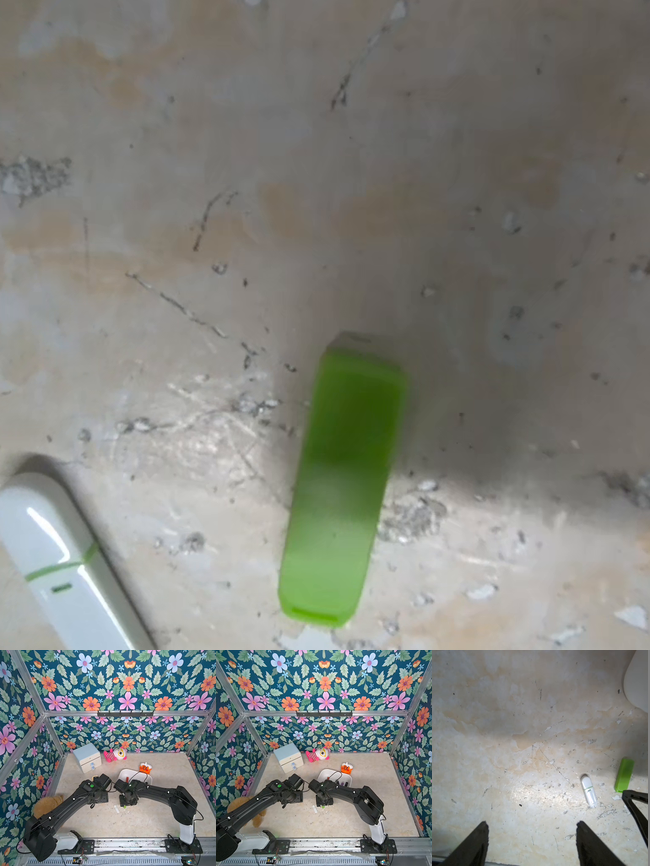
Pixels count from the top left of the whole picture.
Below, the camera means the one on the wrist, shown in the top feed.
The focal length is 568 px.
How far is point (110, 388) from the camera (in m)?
0.118
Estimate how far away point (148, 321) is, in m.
0.113
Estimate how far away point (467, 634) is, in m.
0.132
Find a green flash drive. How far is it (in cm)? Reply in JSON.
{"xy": [338, 484], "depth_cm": 11.2}
